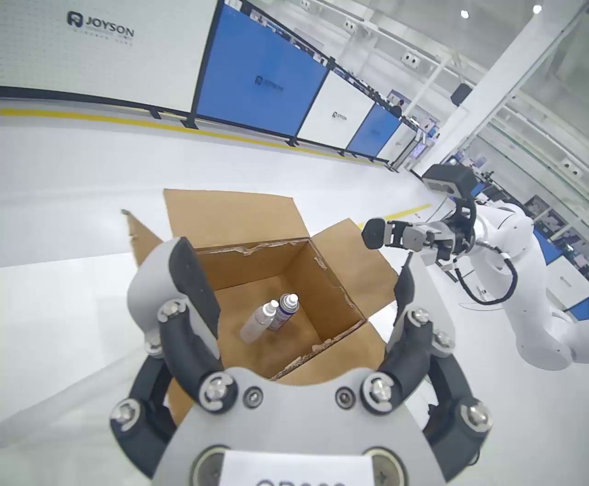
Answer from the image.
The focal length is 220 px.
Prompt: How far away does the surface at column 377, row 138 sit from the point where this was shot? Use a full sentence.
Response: Along the camera's viewing axis, the surface at column 377, row 138 is 395cm out.

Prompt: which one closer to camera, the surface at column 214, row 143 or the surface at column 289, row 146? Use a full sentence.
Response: Of the surface at column 214, row 143 and the surface at column 289, row 146, nearest the camera position is the surface at column 214, row 143.

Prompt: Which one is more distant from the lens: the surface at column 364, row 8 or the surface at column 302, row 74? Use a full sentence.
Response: Of the surface at column 364, row 8 and the surface at column 302, row 74, the one with the larger depth is the surface at column 364, row 8.

